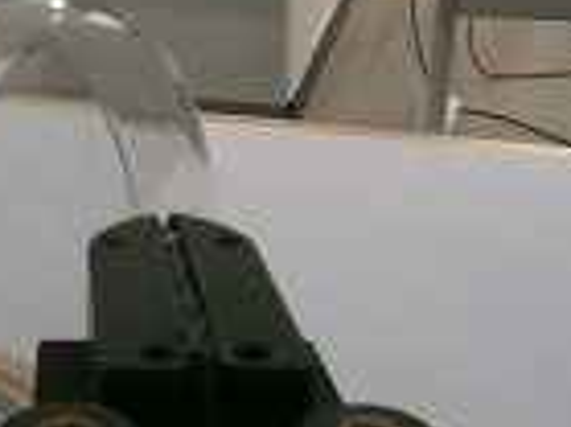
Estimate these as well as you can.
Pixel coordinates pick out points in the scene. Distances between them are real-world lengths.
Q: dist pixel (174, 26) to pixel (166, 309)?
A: About 1752 mm.
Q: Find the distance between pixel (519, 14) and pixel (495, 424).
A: About 1494 mm.
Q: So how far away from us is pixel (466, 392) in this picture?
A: About 309 mm.
